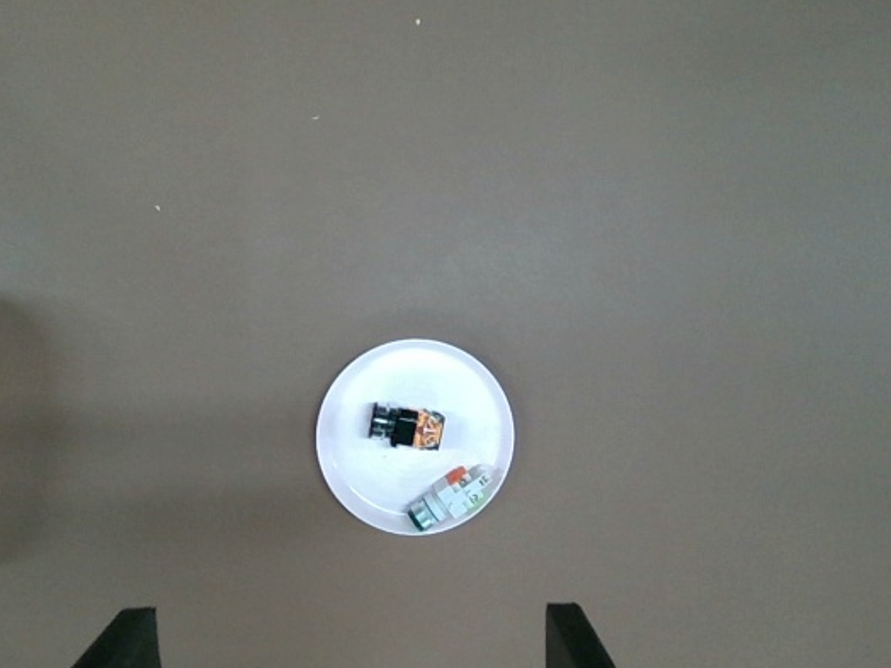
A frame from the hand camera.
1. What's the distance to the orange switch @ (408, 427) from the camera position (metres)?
0.600 metres.
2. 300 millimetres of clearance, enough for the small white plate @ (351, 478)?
Yep.
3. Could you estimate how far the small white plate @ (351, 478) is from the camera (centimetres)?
62.9 centimetres.
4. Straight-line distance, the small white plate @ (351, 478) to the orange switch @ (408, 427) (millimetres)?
80 millimetres.
